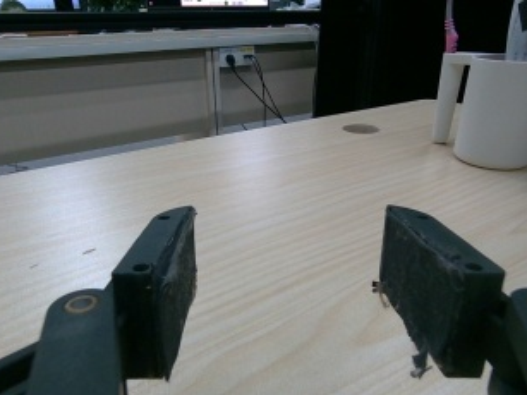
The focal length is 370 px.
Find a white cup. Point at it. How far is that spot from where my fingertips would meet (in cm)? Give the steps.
Where the fingertips would meet: at (291, 230), depth: about 11.4 cm
White cup: at (512, 86), depth: about 31.5 cm
Forward = object depth - fingertip depth = 31.5 - 11.4 = 20.1 cm
Right of the fingertips: about 20.6 cm
Down from the fingertips: about -10.9 cm
Straight-line distance = sqrt(forward^2 + right^2 + down^2) = sqrt(20.1^2 + 20.6^2 + (-10.9)^2) = 30.8 cm
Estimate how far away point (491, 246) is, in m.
0.240
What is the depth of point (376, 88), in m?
1.333
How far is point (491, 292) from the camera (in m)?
0.070
